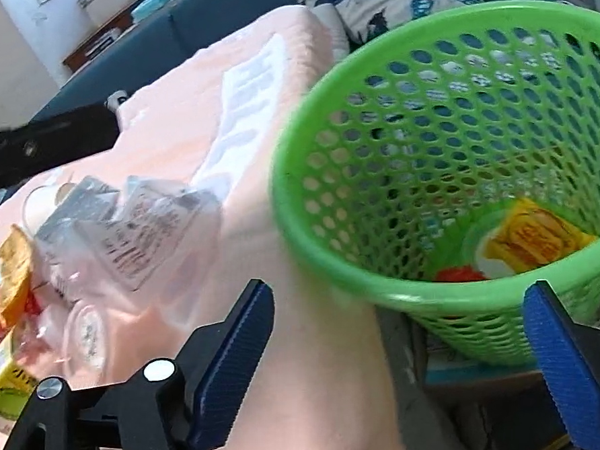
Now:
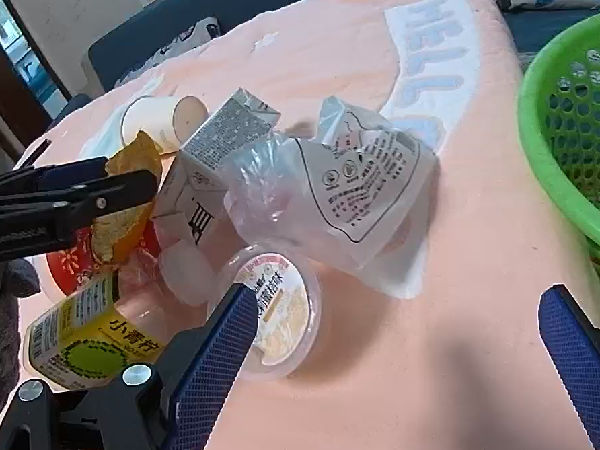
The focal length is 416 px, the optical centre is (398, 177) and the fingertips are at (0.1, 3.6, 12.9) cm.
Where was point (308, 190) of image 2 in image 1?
[94, 256]
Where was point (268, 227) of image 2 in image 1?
[80, 286]
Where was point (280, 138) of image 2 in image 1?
[77, 219]
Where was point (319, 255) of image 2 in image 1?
[113, 304]
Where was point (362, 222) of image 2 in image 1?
[140, 275]
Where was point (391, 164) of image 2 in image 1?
[166, 224]
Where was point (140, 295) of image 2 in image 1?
[31, 348]
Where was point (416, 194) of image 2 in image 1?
[193, 244]
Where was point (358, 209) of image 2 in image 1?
[140, 264]
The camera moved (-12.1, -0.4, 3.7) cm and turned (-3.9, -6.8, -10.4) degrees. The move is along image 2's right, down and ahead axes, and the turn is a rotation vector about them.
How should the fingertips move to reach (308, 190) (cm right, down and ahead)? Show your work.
Same point in image 1: (94, 256)
Lens distortion: too large to triangulate
Depth by eye ≈ 17.8 cm
Right of the camera = (x - centre x) × depth / focal length = (308 - 398) × 17.8 / 416 = -3.9 cm
Down from the camera = (y - centre y) × depth / focal length = (190 - 177) × 17.8 / 416 = 0.6 cm
Offset = (right, down, depth) - fingertips = (-3.9, 0.6, 17.8) - (0.1, 3.6, 12.9) = (-4.0, -3.0, 4.9) cm
Would the fingertips close on that exact spot? no
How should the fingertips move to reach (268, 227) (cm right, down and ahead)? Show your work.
Same point in image 1: (80, 286)
Lens distortion: too large to triangulate
Depth by eye ≈ 17.7 cm
Right of the camera ≈ -5.7 cm
Down from the camera ≈ 2.2 cm
Offset = (right, down, depth) - fingertips = (-5.7, 2.2, 17.7) - (0.1, 3.6, 12.9) = (-5.8, -1.4, 4.8) cm
Would the fingertips close on that exact spot? no
